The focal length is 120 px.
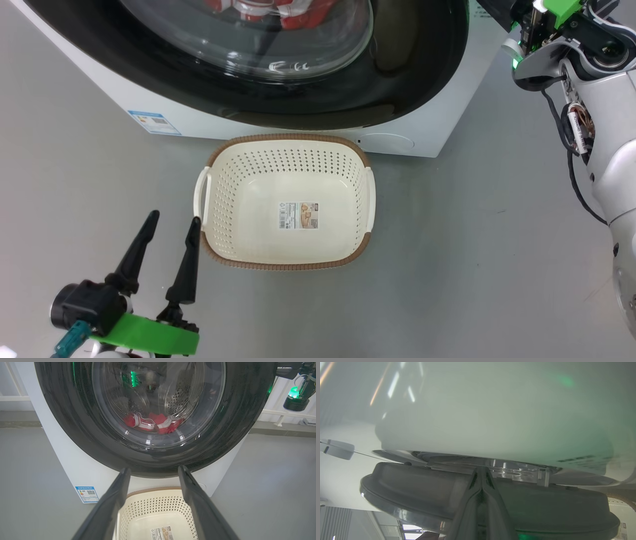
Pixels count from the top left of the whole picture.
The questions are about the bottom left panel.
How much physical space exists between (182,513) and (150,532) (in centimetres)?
14.4

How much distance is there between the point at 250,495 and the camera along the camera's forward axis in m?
0.601

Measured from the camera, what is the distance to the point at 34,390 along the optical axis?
24.0cm

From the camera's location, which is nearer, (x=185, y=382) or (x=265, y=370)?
(x=265, y=370)

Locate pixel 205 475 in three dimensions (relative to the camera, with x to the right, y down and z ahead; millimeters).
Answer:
(182, 102, 457)

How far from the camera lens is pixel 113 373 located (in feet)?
0.904

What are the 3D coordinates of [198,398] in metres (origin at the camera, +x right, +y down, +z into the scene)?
(0.115, -0.138, 0.331)

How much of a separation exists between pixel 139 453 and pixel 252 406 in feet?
0.956

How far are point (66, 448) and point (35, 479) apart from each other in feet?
1.606

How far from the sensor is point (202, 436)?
327mm

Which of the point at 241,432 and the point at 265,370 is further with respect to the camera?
the point at 241,432

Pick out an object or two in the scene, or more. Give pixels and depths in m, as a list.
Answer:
- perforated steel drum [177,399]: 0.357 m
- clothes [153,423]: 0.403 m

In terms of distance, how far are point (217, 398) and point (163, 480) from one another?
315 millimetres

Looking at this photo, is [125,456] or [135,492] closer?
[125,456]

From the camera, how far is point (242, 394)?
0.253 m

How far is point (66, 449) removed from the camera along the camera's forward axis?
32.9 centimetres

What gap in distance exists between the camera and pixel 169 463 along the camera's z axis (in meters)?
0.348

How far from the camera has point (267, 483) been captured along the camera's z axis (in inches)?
26.34
